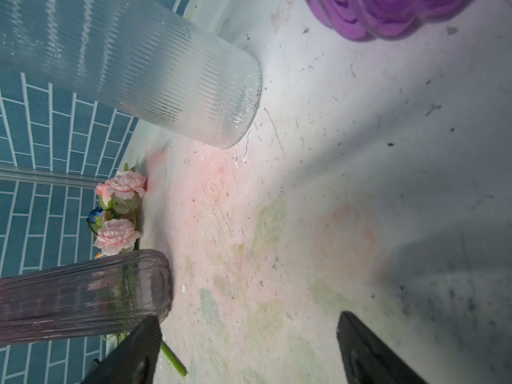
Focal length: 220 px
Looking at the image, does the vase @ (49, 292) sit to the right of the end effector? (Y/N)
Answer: N
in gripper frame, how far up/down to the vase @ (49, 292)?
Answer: down 11.3 cm
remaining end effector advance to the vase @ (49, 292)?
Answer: 11.2 cm
